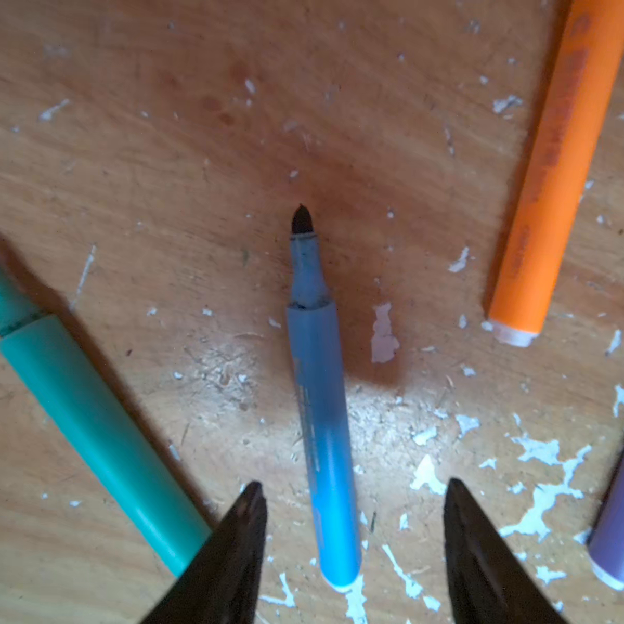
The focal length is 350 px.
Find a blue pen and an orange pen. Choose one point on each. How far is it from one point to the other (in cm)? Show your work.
Blue pen: at (313, 326), depth ~ 9.7 cm
Orange pen: at (597, 27), depth ~ 8.8 cm
Difference across the image ~ 10.2 cm
Depth difference = 9.7 - 8.8 = 0.9 cm
Straight-line distance = sqrt(difference across the image**2 + depth difference**2) = sqrt(10.2**2 + 0.9**2) = 10.2 cm
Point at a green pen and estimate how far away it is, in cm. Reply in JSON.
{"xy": [50, 362], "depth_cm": 9.8}
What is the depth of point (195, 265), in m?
0.106
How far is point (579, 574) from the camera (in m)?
0.148
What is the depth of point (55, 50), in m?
0.091
